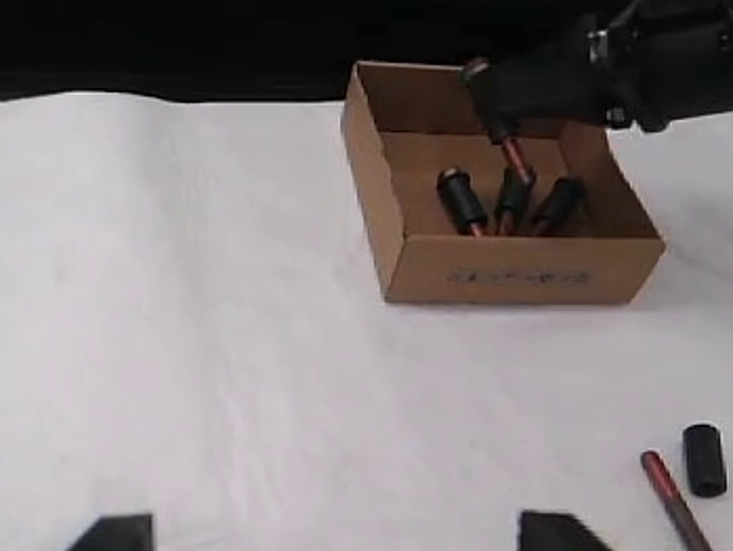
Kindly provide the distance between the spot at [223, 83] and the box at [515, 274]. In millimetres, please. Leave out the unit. 261
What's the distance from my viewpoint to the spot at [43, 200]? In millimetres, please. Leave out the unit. 579
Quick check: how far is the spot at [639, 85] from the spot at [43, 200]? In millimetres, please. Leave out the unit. 325
